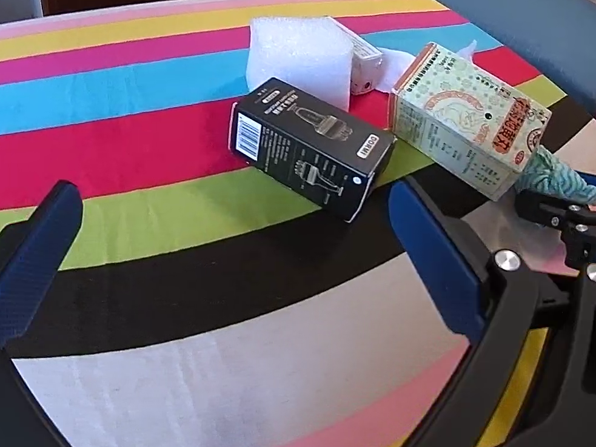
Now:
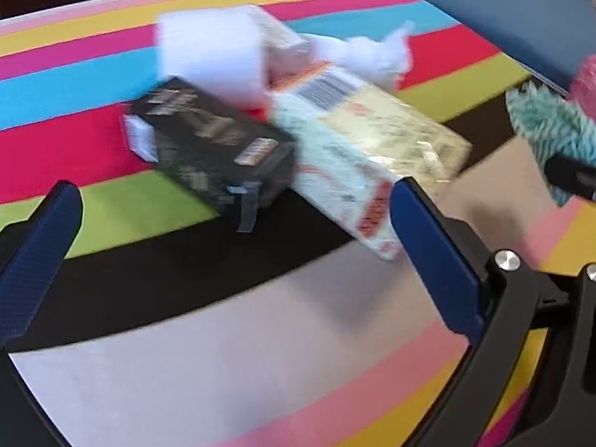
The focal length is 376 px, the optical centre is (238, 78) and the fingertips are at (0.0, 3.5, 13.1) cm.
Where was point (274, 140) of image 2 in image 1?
[379, 137]
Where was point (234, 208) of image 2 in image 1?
[342, 199]
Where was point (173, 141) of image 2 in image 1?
[284, 138]
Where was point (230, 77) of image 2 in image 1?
[321, 82]
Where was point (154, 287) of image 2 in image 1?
[266, 276]
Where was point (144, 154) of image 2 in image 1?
[245, 152]
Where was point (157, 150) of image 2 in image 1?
[261, 148]
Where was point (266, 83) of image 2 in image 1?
[349, 90]
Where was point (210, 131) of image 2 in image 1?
[321, 128]
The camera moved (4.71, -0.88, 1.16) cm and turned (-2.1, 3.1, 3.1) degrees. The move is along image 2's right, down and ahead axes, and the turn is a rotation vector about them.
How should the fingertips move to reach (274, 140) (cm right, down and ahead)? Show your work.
Match in image 1: (379, 137)
Lens distortion: too large to triangulate
Depth by eye ≈ 17.7 cm
Right of the camera = (x - centre x) · depth / focal length = (274 - 238) · 17.7 / 376 = 1.7 cm
Down from the camera = (y - centre y) · depth / focal length = (140 - 78) · 17.7 / 376 = 2.9 cm
From the fingertips = (right, down, depth) - fingertips = (1.7, 2.9, 17.7) - (0.0, 3.5, 13.1) = (1.7, -0.6, 4.6) cm
If I closed now, would that point be between the fingertips? no
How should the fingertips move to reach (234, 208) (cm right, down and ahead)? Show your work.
Match in image 1: (342, 199)
Lens distortion: too large to triangulate
Depth by eye ≈ 16.9 cm
Right of the camera ≈ -0.1 cm
Down from the camera ≈ 6.1 cm
From the fingertips = (right, down, depth) - fingertips = (-0.1, 6.1, 16.9) - (0.0, 3.5, 13.1) = (-0.1, 2.6, 3.8) cm
If I closed now, would that point be between the fingertips? no
